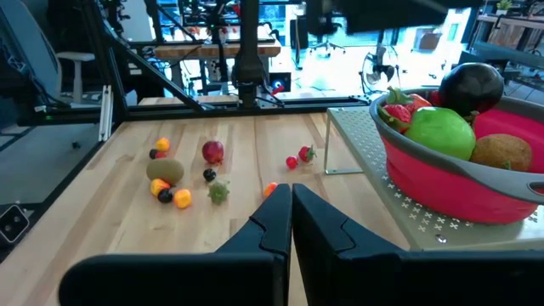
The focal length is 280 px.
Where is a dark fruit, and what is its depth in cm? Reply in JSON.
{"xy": [471, 89], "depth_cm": 27.1}
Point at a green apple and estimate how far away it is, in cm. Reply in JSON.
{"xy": [440, 130], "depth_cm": 25.5}
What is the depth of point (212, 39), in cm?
175.7
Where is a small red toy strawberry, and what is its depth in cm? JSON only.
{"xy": [307, 153], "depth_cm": 58.6}
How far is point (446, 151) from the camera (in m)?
0.252
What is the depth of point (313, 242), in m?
0.073
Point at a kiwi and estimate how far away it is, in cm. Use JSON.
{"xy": [165, 168], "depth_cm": 51.1}
